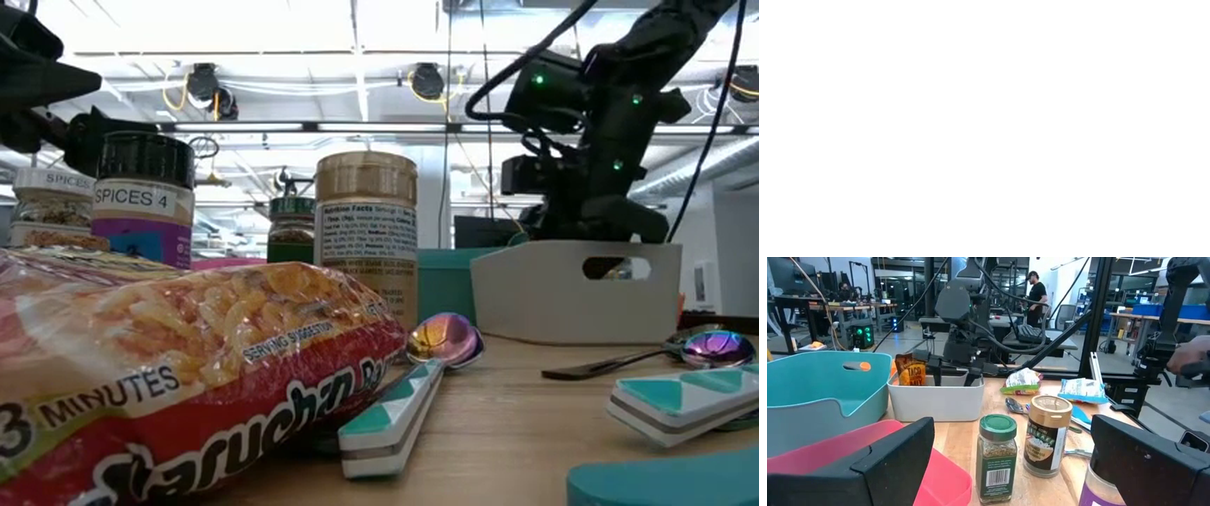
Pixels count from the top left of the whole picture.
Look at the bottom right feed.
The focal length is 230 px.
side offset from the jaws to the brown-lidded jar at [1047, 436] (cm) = right: 6.7
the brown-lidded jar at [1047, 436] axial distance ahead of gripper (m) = 0.165
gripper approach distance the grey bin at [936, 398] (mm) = 304
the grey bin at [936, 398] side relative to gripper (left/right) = left
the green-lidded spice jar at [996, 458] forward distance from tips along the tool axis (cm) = 11.5
